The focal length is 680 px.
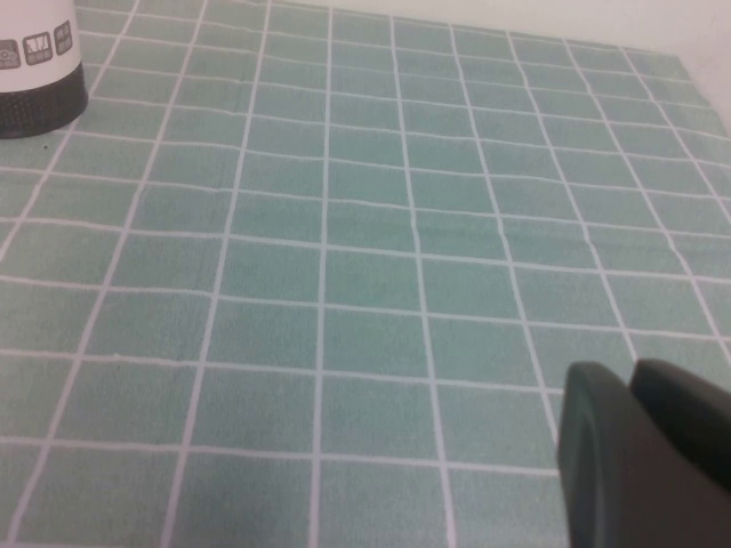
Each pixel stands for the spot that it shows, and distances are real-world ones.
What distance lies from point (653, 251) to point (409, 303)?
0.563 feet

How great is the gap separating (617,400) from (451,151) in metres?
0.395

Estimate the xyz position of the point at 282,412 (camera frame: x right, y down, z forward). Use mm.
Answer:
(-31, 56, 293)

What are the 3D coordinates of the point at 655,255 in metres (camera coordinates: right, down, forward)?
(0.183, -0.016, 0.423)

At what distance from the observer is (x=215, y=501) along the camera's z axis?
25.8 centimetres

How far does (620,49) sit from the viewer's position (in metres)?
0.666

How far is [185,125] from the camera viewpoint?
1.480ft

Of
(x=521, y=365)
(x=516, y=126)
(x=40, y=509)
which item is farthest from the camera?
(x=516, y=126)

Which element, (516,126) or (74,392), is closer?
(74,392)

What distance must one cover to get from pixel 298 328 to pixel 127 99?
9.11 inches

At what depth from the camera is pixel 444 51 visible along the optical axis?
60.1 centimetres

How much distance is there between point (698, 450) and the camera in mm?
88

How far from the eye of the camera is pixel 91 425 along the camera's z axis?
0.273m

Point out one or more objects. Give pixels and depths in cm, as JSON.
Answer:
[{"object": "table", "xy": [343, 227], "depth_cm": 39.6}]

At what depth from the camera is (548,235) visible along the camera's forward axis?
0.422m

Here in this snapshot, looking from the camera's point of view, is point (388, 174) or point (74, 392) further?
point (388, 174)

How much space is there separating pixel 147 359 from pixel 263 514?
0.089 meters

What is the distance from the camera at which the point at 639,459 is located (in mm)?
85
